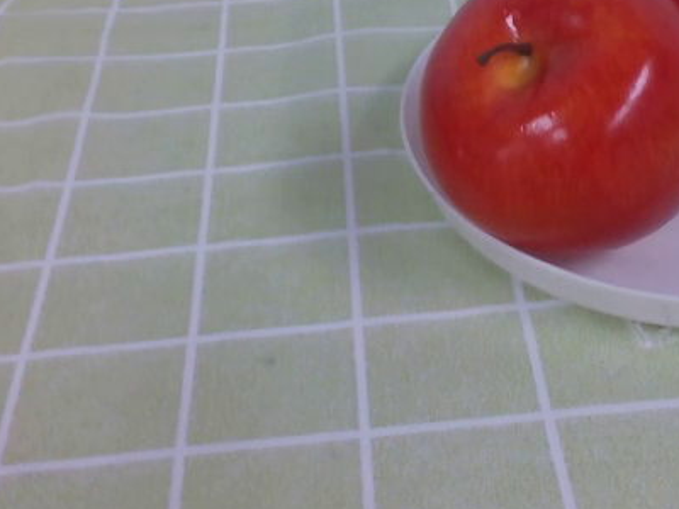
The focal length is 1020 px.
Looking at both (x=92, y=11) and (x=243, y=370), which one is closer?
(x=243, y=370)

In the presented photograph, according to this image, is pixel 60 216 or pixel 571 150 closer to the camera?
pixel 571 150

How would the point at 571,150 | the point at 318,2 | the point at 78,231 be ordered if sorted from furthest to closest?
the point at 318,2, the point at 78,231, the point at 571,150

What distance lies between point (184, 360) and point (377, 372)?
57 mm

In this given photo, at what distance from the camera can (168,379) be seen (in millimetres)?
295

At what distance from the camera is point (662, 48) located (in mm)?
259

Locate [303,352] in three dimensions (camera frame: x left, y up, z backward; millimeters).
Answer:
(10, -28, -296)

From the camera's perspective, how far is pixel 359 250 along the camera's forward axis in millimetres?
325

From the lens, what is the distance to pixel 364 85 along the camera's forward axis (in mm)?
395

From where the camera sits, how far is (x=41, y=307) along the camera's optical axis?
323 mm

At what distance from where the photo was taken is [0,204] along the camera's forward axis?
1.193ft

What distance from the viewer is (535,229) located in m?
0.279

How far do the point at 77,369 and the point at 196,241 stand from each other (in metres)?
0.059

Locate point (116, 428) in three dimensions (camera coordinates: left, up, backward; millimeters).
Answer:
(61, -47, -284)

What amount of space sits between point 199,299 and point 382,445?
0.081 metres

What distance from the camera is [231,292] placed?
318 mm

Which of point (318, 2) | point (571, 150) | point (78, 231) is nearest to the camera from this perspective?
point (571, 150)

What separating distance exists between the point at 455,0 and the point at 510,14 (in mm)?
168

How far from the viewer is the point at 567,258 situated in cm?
30.7

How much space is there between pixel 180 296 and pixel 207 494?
75mm

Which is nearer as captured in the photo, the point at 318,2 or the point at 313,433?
the point at 313,433

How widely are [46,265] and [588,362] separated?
175 mm

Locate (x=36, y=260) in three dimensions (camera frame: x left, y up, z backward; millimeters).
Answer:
(98, -2, -340)
